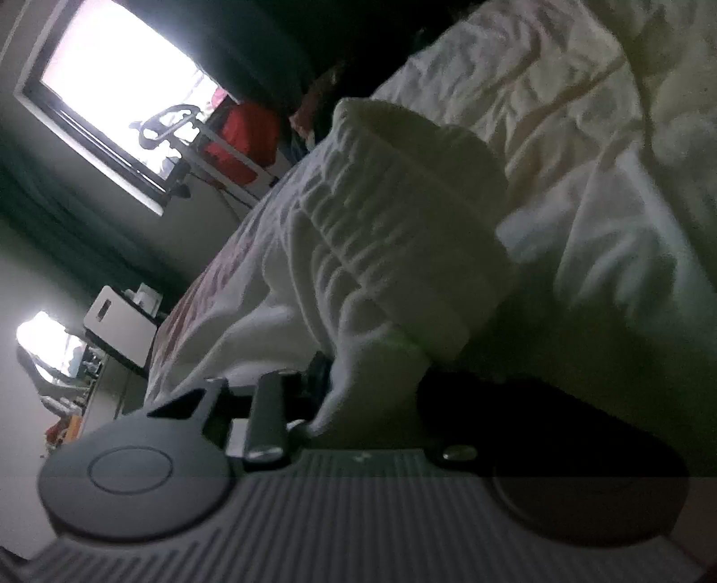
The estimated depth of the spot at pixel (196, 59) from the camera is 114 centimeters.
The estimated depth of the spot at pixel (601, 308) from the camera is 12 centimeters.
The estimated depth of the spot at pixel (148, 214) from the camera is 162 centimeters.
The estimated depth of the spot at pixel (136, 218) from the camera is 161 centimeters.
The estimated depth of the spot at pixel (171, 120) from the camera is 105 centimeters.
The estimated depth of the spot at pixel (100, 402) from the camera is 100 centimeters.
